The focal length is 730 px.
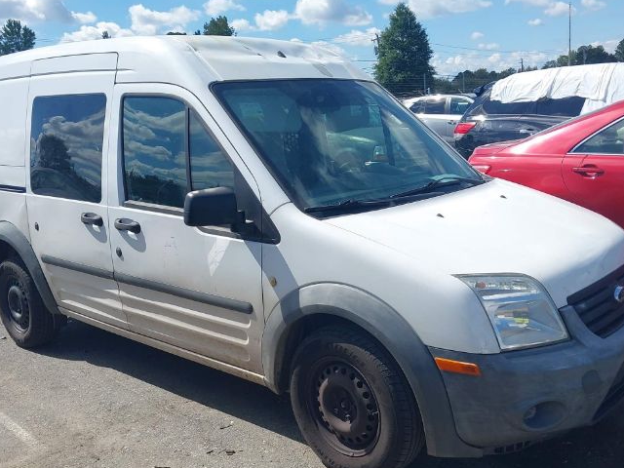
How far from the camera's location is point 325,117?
4.15 m

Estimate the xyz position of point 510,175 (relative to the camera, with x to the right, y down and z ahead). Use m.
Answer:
(1.73, -0.51, 6.31)

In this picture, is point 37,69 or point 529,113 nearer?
point 37,69

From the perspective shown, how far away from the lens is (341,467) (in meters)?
3.47

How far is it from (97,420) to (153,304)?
79cm

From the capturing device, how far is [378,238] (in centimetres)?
326

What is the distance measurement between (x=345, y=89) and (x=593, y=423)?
7.85 feet

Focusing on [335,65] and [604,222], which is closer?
[604,222]

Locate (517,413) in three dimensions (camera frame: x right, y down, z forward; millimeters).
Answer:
(836, 733, 2923)

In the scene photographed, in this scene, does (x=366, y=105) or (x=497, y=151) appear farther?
(x=497, y=151)

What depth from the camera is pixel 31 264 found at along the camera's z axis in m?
5.26

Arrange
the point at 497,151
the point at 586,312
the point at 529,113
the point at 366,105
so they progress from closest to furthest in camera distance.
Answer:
the point at 586,312 → the point at 366,105 → the point at 497,151 → the point at 529,113

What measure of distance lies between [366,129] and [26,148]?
253 cm

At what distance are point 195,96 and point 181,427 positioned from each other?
1885mm

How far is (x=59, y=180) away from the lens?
16.1 feet

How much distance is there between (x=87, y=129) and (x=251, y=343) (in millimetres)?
1903

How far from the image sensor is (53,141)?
196 inches

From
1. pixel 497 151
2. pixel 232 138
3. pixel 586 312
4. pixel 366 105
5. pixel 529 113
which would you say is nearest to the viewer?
pixel 586 312

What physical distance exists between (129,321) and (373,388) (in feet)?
6.51

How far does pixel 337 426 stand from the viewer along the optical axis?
3.47 metres

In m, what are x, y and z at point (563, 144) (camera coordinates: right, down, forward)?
(2.11, -0.75, 6.08)

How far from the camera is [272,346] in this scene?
11.9 ft

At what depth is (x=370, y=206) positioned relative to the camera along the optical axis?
11.9ft
